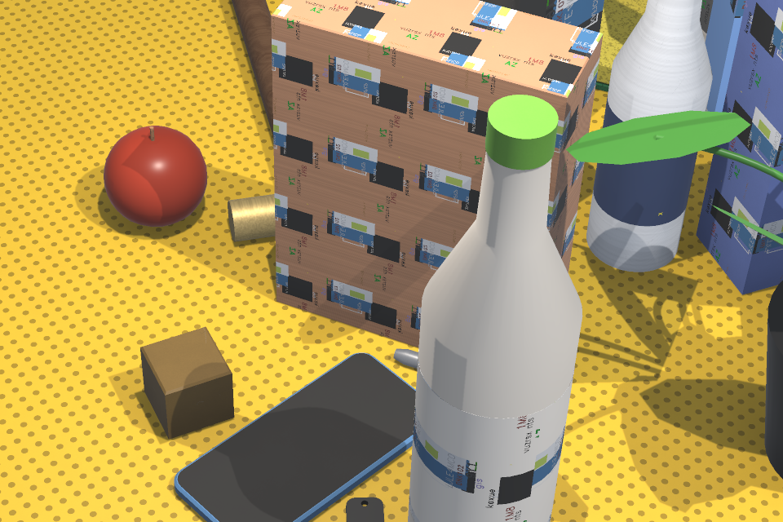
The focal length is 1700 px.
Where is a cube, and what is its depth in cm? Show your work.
Position in the image: (188, 382)
Opposite edges: (173, 337), (203, 427)
Size in pixels = sqrt((203 - 173)^2 + (427 - 337)^2) = 95 px
Actual size ≈ 5.5 cm
Distance from the camera = focal length * actual size / size in pixels = 1700 * 5.5 / 95 = 98.4 cm
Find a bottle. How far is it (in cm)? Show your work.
Position in the image: (497, 342)
Opposite edges: (422, 305), (581, 316)
Size in pixels = sqrt((581 - 422)^2 + (316 - 305)^2) = 159 px
Actual size ≈ 7.4 cm
Distance from the camera = focal length * actual size / size in pixels = 1700 * 7.4 / 159 = 79.1 cm
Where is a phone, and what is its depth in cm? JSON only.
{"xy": [305, 448], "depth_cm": 96.7}
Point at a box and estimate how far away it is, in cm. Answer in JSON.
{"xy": [405, 142], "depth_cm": 93.3}
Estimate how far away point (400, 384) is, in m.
1.005
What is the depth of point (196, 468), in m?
0.954
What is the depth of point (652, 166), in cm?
103.2
